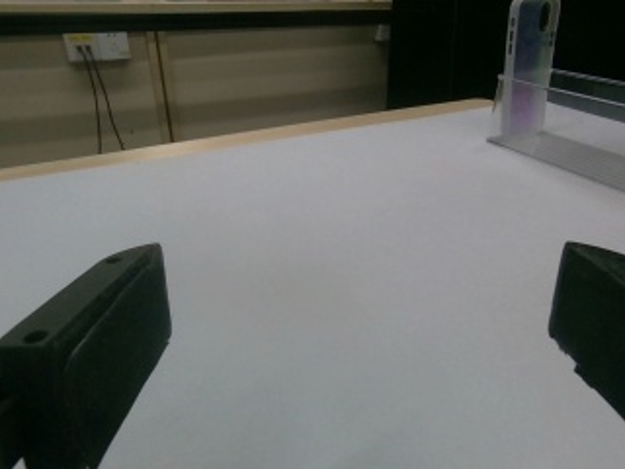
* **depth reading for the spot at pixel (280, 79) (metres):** 1.649
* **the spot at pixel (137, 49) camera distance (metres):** 1.329
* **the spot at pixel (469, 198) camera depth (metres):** 0.363
